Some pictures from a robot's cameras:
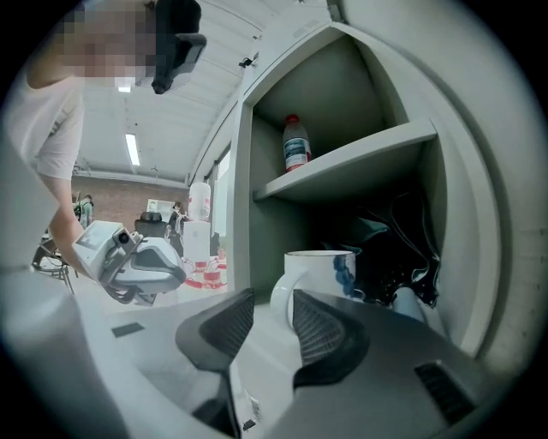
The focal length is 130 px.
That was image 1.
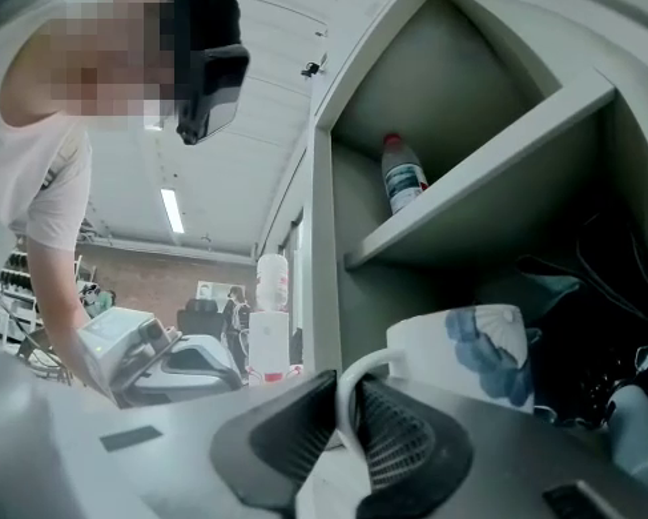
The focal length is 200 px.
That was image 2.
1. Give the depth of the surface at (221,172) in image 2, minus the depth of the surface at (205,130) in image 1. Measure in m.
0.51 metres
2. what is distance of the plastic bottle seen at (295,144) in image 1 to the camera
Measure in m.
0.26 metres
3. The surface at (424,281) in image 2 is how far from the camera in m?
0.27 metres
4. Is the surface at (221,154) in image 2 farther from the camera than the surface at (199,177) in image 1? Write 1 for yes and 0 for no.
0
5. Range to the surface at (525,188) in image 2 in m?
0.10 metres
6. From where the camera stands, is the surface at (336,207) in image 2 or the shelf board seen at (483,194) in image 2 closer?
the shelf board seen at (483,194) in image 2
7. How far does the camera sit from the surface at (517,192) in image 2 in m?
0.11 metres
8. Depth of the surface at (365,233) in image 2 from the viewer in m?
0.27 metres
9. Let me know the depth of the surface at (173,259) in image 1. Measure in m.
0.14 metres
